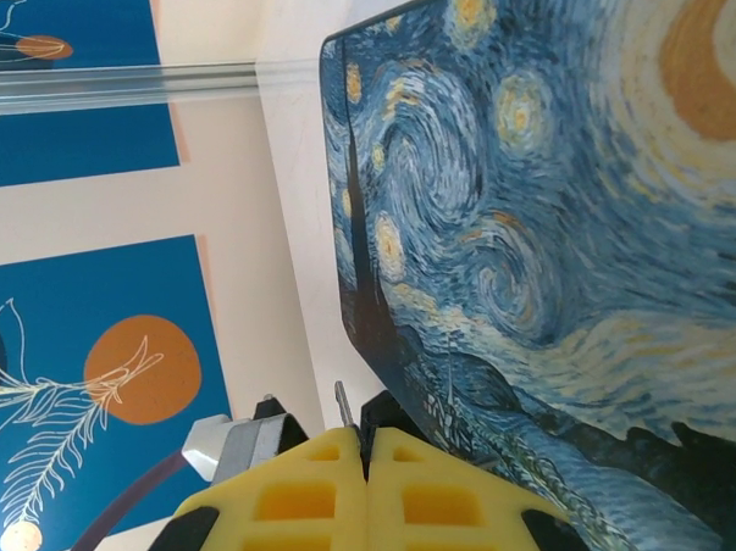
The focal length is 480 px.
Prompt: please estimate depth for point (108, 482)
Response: Approx. 68.4 centimetres.

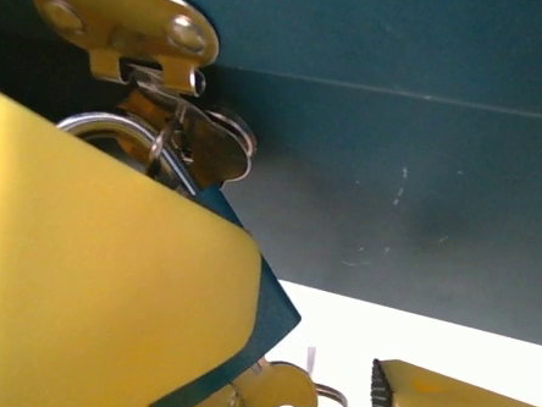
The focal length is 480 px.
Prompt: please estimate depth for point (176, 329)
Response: Approx. 5.4 centimetres.

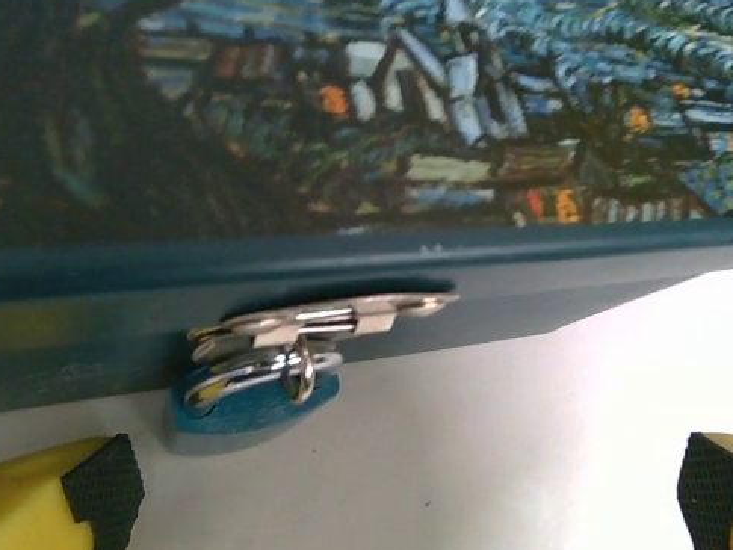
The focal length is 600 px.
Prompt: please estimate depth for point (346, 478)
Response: Approx. 11.5 centimetres.

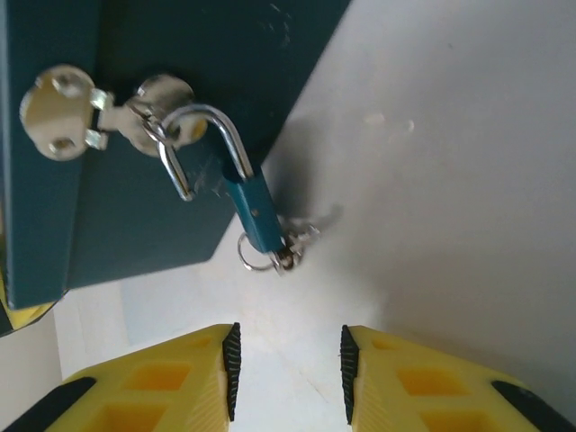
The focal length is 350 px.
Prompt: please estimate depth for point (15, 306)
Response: Approx. 10.9 centimetres.

